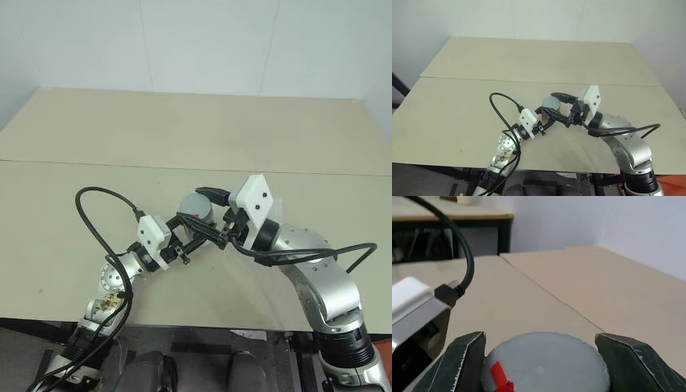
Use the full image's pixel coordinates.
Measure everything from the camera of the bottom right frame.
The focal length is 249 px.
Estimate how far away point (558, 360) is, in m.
0.088
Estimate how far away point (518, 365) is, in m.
0.086
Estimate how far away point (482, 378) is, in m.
0.083
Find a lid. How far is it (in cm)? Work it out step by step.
Position in the image: (543, 380)
Endpoints: (482, 384), (609, 384)
Size in pixels = 609 - 482 = 127 px
Actual size ~ 4.1 cm
Depth = focal length * actual size / size in pixels = 249 * 4.1 / 127 = 8.0 cm
